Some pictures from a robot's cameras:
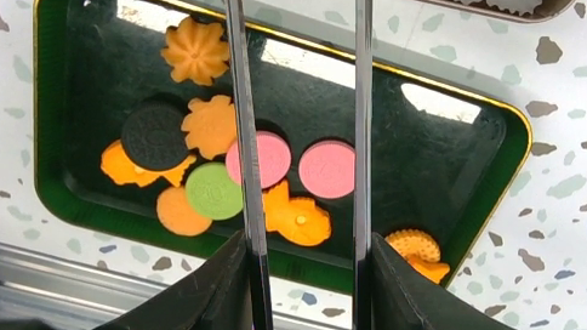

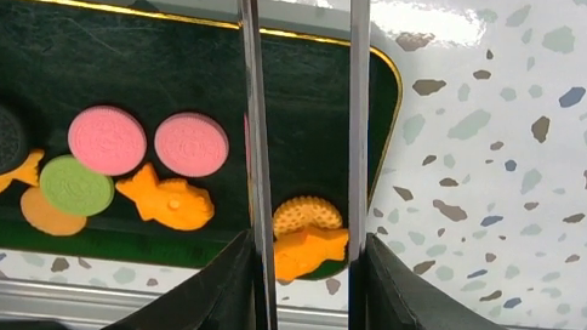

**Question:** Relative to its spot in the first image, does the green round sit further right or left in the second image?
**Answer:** left

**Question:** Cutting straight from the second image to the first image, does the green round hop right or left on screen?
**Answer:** right

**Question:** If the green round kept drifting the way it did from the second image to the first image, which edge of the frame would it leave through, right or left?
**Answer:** right

